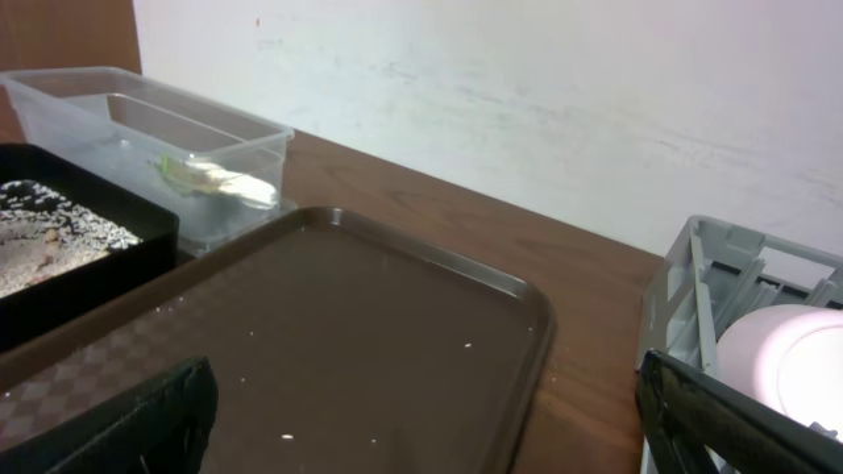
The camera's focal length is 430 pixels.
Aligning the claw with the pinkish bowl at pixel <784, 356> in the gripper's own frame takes 8.6 inches right and 3.9 inches down.
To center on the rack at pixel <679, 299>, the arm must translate right.
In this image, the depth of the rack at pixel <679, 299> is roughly 13.1 inches.
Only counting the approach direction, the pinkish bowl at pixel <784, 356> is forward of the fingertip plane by 5.1 inches.
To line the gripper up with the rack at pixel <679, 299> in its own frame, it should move 8.0 inches right and 4.4 inches down.
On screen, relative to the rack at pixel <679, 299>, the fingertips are lower.
